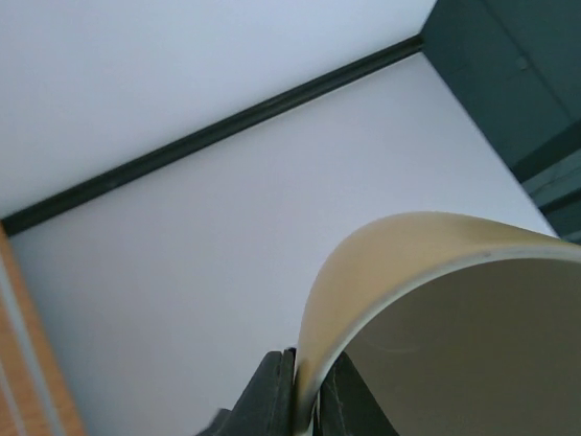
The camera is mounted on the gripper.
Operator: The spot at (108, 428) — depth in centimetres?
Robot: Approx. 69.5 cm.
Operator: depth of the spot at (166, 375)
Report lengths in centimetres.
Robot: Approx. 72.9 cm.
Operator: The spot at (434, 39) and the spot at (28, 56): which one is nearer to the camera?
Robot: The spot at (28, 56).
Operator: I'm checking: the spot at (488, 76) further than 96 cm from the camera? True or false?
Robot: True.
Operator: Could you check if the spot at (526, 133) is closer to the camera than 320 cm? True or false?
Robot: True.
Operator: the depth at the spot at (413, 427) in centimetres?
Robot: Approx. 13.2 cm.
